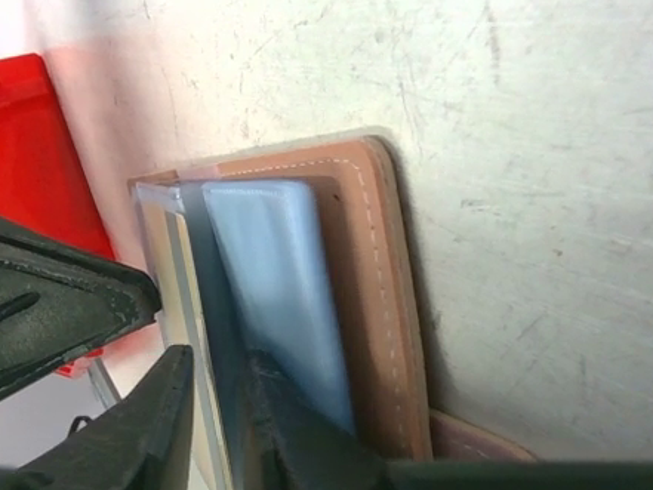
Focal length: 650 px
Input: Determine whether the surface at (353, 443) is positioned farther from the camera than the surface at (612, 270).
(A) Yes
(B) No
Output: A
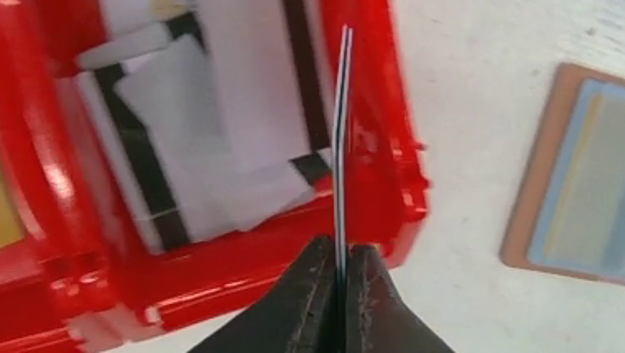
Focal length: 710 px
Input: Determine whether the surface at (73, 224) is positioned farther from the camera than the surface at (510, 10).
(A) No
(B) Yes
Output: A
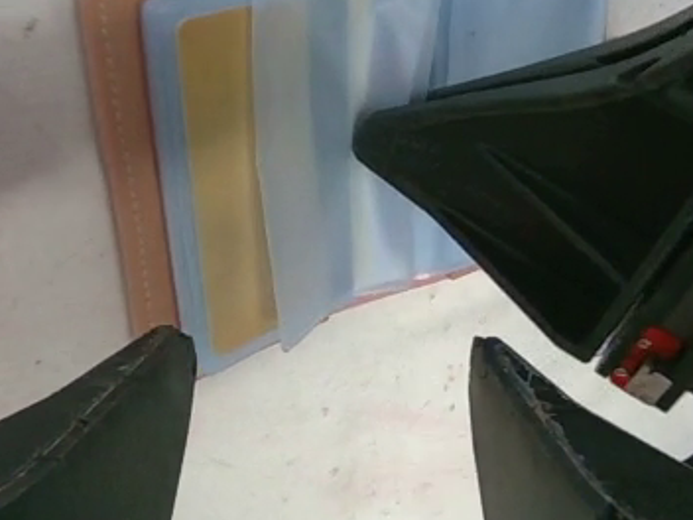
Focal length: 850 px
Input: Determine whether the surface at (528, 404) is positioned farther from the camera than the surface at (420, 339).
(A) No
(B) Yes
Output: A
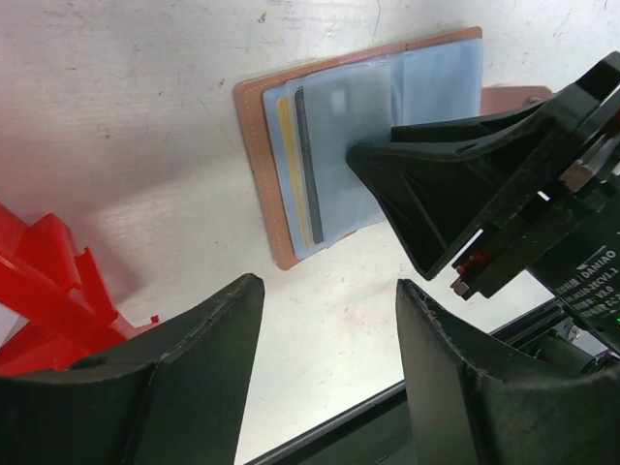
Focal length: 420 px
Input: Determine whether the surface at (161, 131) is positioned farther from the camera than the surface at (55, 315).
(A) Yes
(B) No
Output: A
